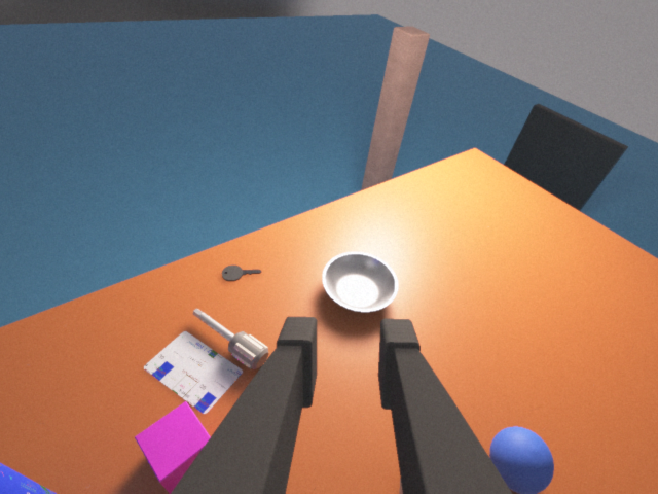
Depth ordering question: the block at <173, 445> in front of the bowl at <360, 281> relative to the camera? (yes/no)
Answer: Yes.
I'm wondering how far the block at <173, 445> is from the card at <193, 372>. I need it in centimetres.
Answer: 9.3 centimetres.
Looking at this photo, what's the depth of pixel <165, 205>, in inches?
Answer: 75.5 inches.
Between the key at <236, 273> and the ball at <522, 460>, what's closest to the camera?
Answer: The ball.
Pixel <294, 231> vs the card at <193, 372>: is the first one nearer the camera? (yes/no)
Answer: No.
